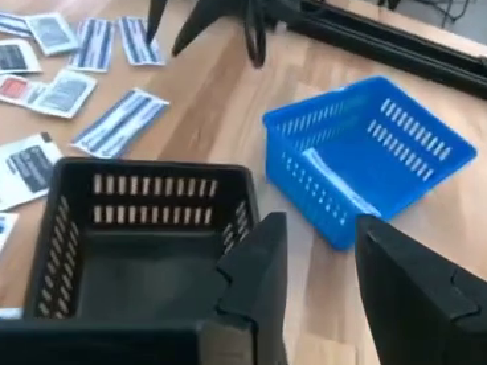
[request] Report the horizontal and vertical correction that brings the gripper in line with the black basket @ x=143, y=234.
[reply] 10.1 cm to the left, 9.2 cm down.
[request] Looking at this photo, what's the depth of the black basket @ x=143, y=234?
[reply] 28.1 cm.
